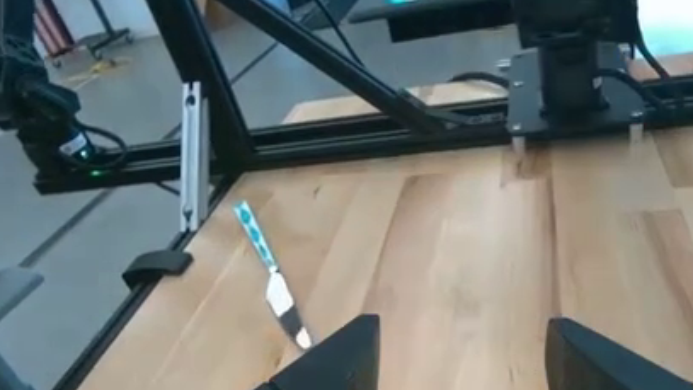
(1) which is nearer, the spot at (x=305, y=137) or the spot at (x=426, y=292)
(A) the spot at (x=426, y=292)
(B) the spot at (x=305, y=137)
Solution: (A)
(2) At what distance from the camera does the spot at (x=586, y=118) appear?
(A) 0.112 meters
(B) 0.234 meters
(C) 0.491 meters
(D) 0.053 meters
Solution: (C)
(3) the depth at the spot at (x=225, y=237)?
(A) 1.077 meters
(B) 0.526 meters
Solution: (B)
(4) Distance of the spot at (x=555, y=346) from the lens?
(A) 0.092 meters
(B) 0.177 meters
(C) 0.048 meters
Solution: (A)
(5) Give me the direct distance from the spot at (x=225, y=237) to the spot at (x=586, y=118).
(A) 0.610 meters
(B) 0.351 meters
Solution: (B)
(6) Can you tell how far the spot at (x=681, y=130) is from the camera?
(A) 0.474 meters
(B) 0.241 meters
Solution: (A)
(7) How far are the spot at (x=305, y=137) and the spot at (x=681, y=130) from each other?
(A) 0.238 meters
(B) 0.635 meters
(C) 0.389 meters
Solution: (C)
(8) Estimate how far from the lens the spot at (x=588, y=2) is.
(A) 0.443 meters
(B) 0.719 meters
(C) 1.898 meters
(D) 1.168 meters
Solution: (A)
